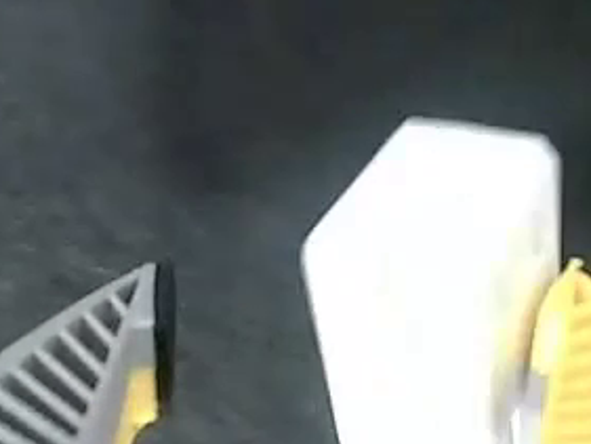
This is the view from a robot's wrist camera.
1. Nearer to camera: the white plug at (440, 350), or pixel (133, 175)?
The white plug at (440, 350)
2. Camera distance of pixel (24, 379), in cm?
10.1 centimetres
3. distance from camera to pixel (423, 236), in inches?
4.4 inches
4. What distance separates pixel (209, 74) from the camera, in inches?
5.2 inches
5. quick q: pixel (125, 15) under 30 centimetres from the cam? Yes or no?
Yes
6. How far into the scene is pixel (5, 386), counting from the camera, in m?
0.100 metres
